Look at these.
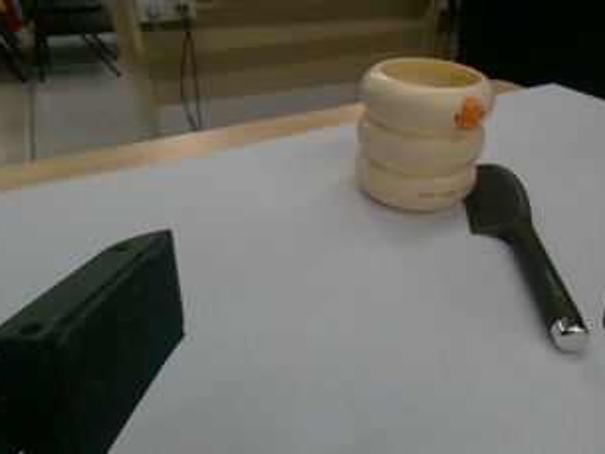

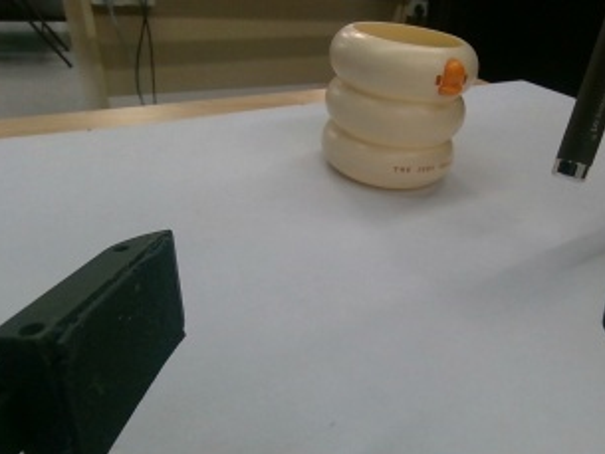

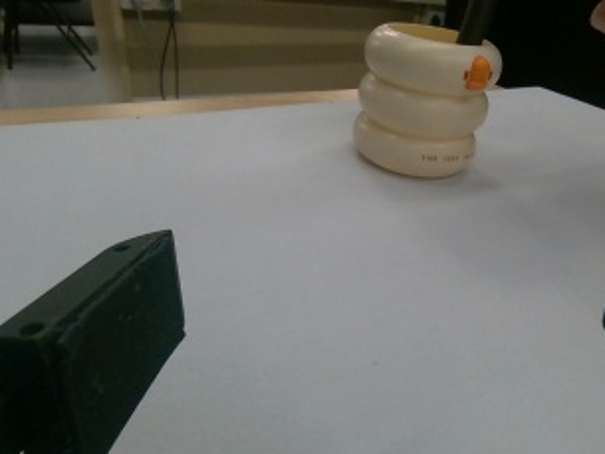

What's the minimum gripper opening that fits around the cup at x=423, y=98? 98 millimeters.
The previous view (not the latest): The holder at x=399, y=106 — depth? 277 millimeters.
